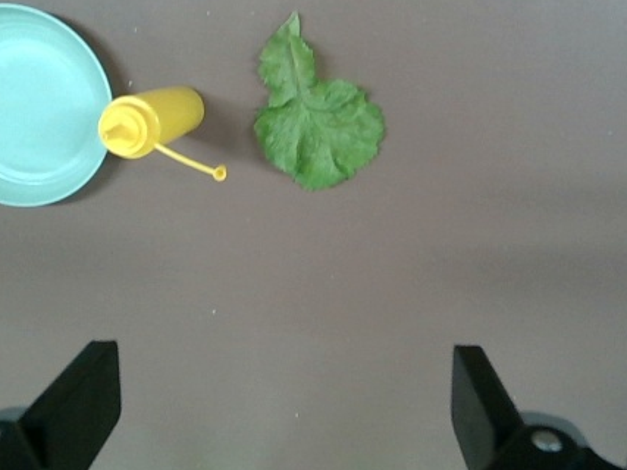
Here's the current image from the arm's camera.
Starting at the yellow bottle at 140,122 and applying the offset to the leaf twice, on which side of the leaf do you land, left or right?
right
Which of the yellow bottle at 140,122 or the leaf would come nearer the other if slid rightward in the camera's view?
the yellow bottle
